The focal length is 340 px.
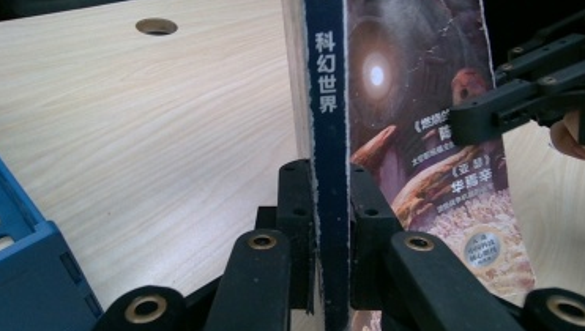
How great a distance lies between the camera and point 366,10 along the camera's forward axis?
6.18 inches

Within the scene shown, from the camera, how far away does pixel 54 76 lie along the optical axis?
1.077 ft

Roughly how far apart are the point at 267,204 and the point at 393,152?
0.389 ft

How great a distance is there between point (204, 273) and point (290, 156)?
131 mm

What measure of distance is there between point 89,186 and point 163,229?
2.61 inches

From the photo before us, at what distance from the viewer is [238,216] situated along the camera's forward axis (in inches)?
9.81

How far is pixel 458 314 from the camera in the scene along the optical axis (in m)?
0.05

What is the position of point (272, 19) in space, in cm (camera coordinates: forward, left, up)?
(51.1, 3.0, 21.6)

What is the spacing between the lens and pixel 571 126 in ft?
0.67

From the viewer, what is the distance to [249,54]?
42.5 cm

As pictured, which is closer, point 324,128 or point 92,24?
point 324,128

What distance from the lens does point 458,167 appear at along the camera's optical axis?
0.619 ft

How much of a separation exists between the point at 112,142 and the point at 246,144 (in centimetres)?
11.0

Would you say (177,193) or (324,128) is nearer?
(324,128)

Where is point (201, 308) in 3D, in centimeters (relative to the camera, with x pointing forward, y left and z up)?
(6.6, 1.8, -2.8)

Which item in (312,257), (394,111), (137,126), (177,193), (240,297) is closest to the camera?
(240,297)

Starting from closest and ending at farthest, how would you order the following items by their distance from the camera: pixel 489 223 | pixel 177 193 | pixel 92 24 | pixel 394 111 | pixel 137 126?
pixel 394 111, pixel 489 223, pixel 177 193, pixel 137 126, pixel 92 24

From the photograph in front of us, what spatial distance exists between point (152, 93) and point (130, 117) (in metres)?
0.04

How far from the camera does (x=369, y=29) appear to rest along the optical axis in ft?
0.52

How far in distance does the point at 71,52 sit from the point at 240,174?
0.24 m

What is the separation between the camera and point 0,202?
0.723 feet

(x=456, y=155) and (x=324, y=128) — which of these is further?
(x=456, y=155)

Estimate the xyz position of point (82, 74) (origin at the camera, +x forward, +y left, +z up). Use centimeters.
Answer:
(33.7, 20.7, 8.9)
